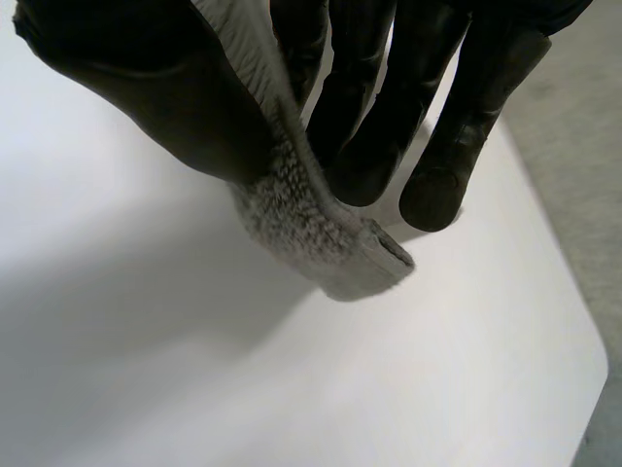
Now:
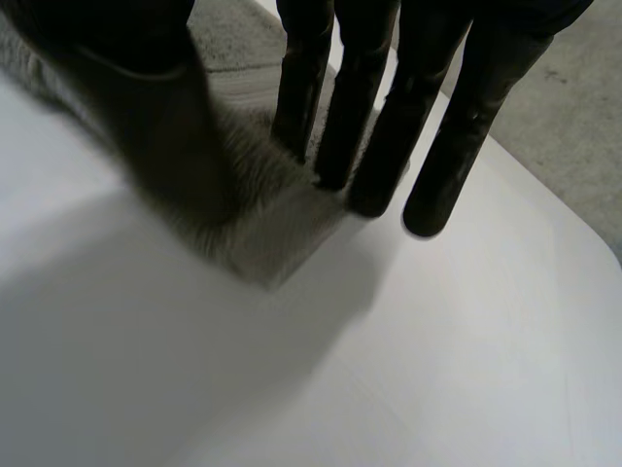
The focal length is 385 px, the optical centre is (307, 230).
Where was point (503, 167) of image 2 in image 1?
[544, 260]
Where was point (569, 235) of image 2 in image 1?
[571, 340]
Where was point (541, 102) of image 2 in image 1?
[607, 219]
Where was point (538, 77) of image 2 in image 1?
[615, 197]
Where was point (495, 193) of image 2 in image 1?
[520, 283]
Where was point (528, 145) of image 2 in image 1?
[579, 248]
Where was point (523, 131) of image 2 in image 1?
[580, 235]
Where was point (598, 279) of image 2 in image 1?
[574, 385]
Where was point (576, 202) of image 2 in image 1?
[599, 313]
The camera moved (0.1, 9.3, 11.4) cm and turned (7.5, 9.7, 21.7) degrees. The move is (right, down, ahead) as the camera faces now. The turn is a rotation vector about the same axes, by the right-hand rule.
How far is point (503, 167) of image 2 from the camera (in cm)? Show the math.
In image 1: (544, 260)
Lens distortion: small
With the camera's turn undone = (544, 260) rotated by (-7.5, -9.7, -21.7) degrees = (468, 234)
Parallax in y = 234 - 167 = 67 px
Pixels from centre = 234 - 230 = 4 px
Depth = (focal length * move down - pixels from centre * move ahead) / parallax = (385 * 9.3 - 4 * 11.4) / 67 = (3580.5 - 45.6) / 67 = 3534.9 / 67 = 52.8 cm
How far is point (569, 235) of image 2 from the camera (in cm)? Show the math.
In image 1: (571, 340)
Lens distortion: small
With the camera's turn undone = (571, 340) rotated by (-7.5, -9.7, -21.7) degrees = (520, 293)
Parallax in y = 293 - 235 = 58 px
Pixels from centre = 293 - 230 = 63 px
Depth = (focal length * move down - pixels from centre * move ahead) / parallax = (385 * 9.3 - 63 * 11.4) / 58 = (3580.5 - 718.2) / 58 = 2862.3 / 58 = 49.4 cm
